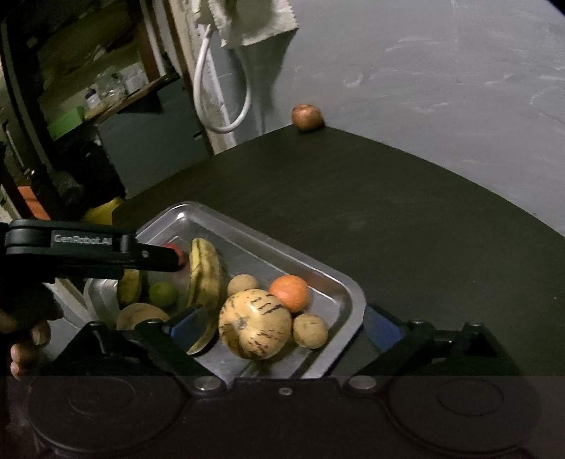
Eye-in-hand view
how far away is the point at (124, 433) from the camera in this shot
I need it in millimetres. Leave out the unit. 33
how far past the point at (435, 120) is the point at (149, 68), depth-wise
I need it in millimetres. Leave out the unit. 1036
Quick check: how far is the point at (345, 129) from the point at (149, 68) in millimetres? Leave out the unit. 1685
